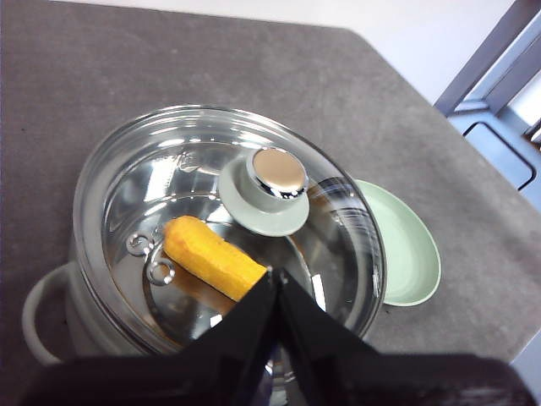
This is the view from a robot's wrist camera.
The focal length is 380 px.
Question: What is the true 3D distance from the surface at column 226, row 115 to the corn located at column 212, row 256? No need to be exact.
Answer: Approx. 13cm.

Question: Estimate the camera's range to the corn located at column 212, row 256. No need to be exact.
Answer: Approx. 33cm.

Question: what is distance of the surface at column 226, row 115 to the camera
No need to be exact.
Answer: Approx. 36cm.

Question: How far do you reckon the surface at column 412, row 304 is from the surface at column 389, row 46? No need to be exact.
Answer: Approx. 104cm.

Question: Determine the distance from the surface at column 249, row 364 to the surface at column 139, row 47. No need to be exact.
Answer: Approx. 66cm.

Question: Depth of the surface at column 412, row 304 from the viewer? No need to be exact.
Answer: Approx. 46cm.

Question: Which is farther out, the surface at column 281, row 283 or the surface at column 249, row 364?
Answer: The surface at column 281, row 283.

